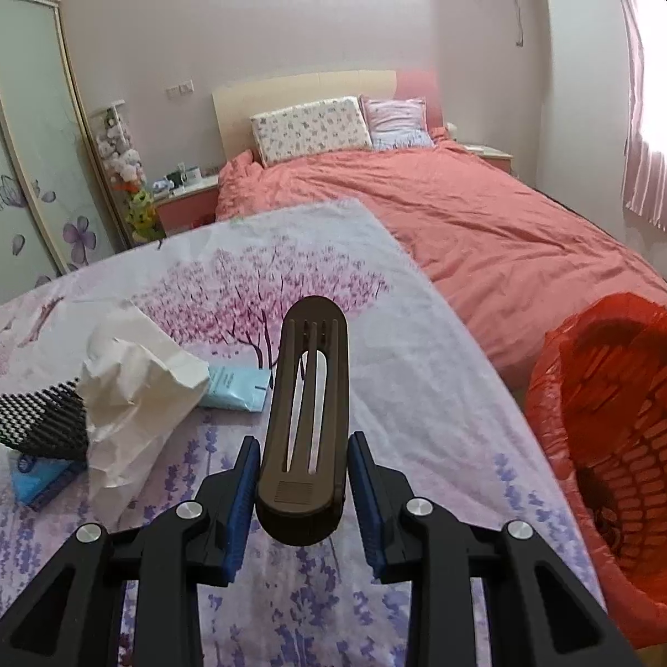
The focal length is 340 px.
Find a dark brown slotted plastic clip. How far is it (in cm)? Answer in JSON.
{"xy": [298, 502], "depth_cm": 8.9}
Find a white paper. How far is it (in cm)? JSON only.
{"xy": [138, 387], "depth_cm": 15.2}
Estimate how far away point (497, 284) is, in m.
0.652
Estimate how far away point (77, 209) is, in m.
1.520
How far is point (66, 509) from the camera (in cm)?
15.6
